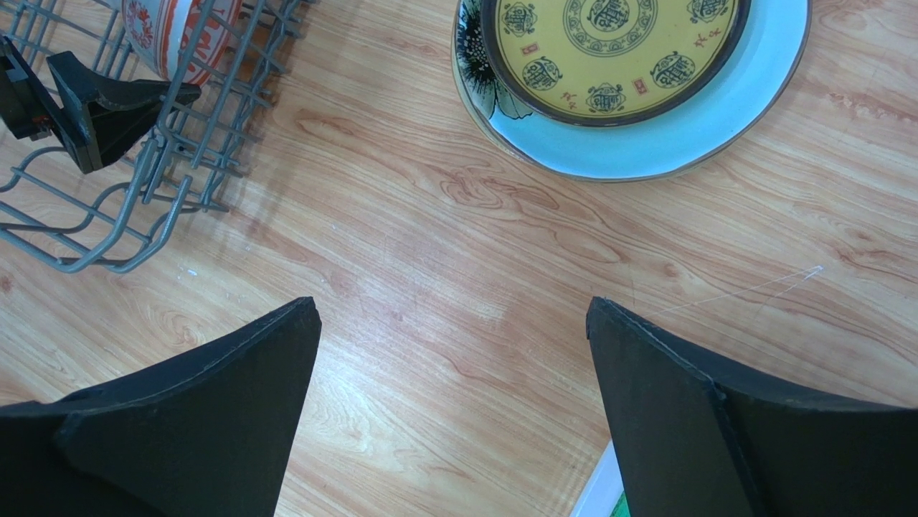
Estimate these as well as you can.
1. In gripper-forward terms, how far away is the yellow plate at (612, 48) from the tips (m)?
0.195
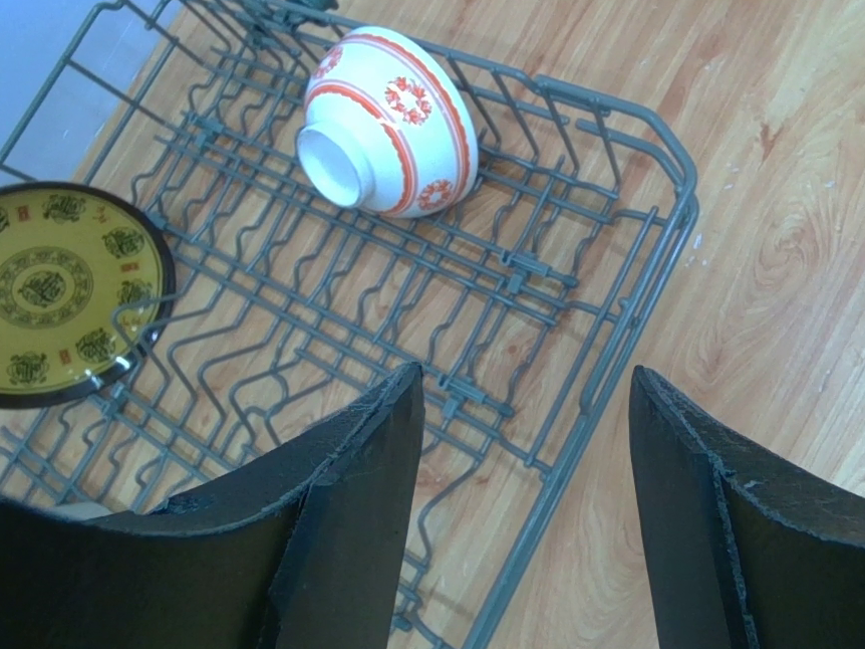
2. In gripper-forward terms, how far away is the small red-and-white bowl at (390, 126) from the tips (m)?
0.205
